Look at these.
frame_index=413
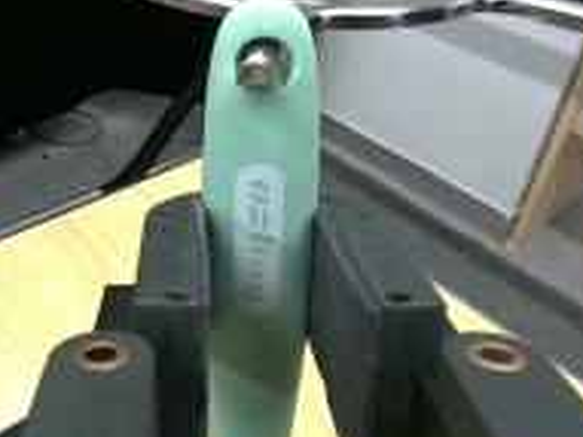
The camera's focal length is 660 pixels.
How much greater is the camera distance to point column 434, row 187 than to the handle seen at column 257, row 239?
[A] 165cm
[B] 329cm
[A] 165cm
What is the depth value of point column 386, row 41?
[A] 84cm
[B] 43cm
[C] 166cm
[C] 166cm
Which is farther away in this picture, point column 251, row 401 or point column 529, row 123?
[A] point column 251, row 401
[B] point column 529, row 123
[B] point column 529, row 123
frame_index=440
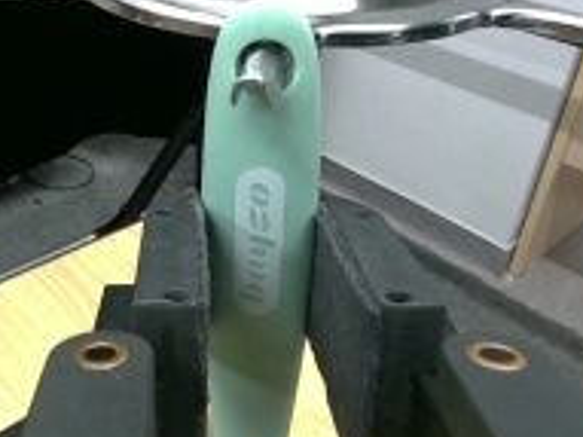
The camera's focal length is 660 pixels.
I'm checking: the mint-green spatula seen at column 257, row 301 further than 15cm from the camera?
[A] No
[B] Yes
[A] No
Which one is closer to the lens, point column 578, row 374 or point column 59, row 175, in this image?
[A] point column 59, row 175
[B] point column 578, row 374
[B] point column 578, row 374
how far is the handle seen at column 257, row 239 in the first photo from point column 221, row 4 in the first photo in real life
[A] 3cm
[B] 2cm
[A] 3cm
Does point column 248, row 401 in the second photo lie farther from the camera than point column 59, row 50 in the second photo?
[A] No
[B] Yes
[A] No
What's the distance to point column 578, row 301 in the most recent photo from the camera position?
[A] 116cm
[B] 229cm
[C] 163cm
[C] 163cm
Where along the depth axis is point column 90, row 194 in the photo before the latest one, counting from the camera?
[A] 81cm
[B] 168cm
[B] 168cm
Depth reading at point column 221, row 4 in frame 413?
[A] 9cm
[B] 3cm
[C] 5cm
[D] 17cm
[A] 9cm
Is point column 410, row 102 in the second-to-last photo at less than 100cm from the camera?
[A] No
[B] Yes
[A] No
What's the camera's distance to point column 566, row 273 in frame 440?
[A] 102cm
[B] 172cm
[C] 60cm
[B] 172cm
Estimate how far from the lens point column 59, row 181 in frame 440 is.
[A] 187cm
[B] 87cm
[A] 187cm
